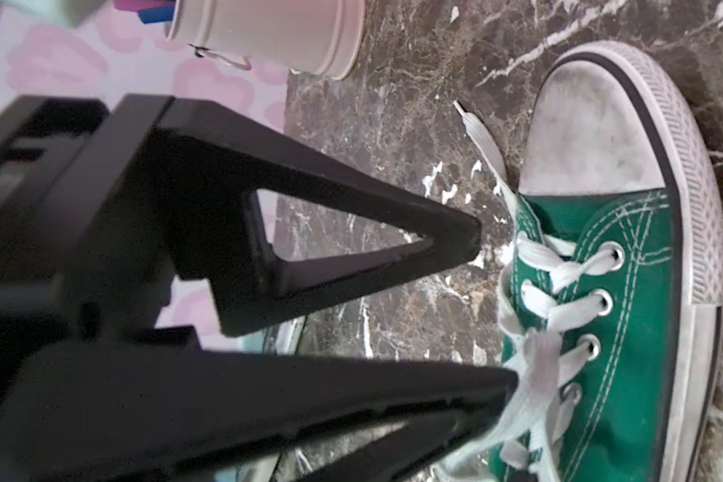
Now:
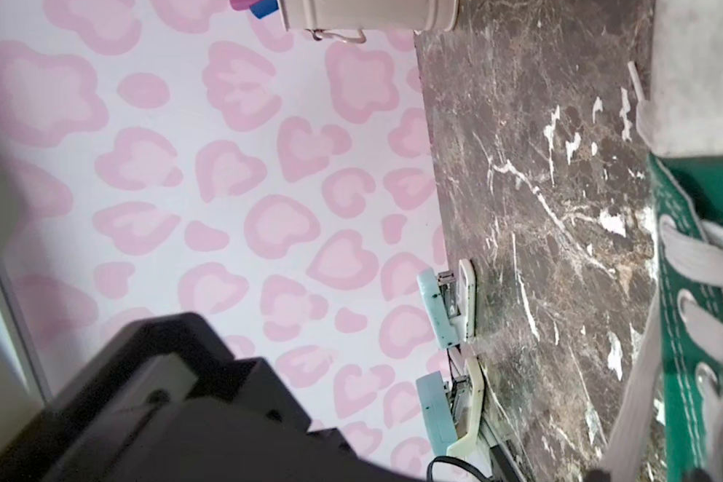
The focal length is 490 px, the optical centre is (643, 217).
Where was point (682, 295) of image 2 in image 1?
[524, 283]
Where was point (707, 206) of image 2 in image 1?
[547, 225]
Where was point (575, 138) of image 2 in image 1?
[452, 189]
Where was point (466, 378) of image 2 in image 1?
hidden
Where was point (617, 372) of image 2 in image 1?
hidden
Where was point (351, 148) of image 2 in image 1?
hidden
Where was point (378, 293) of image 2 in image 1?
hidden
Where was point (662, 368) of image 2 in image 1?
[503, 337]
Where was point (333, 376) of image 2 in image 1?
hidden
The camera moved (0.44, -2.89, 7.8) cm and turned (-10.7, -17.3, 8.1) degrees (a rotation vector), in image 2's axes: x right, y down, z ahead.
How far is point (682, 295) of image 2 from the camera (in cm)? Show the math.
In image 1: (524, 283)
Lens distortion: small
Without the rotation = (524, 283) rotated by (10.7, 17.3, -8.1) degrees = (678, 195)
Disparity in y = 195 − 295 = -100 px
Pixels from centre = 195 − 217 = -22 px
Depth = (focal length × move down − pixels from centre × move ahead) ÷ disparity = (490 × (-2.89) − (-22) × 7.8) ÷ (-100) = (-1416.1 − (-171.6)) ÷ (-100) = -1244.5 ÷ (-100) = 12.4 cm
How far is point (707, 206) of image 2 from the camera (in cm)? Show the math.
In image 1: (547, 225)
Lens distortion: small
Without the rotation = (547, 225) rotated by (10.7, 17.3, -8.1) degrees = (692, 136)
Disparity in y = 136 − 206 = -70 px
Pixels from centre = 136 − 217 = -81 px
Depth = (focal length × move down − pixels from centre × move ahead) ÷ disparity = (490 × (-2.89) − (-81) × 7.8) ÷ (-70) = (-1416.1 − (-631.8)) ÷ (-70) = -784.3 ÷ (-70) = 11.2 cm
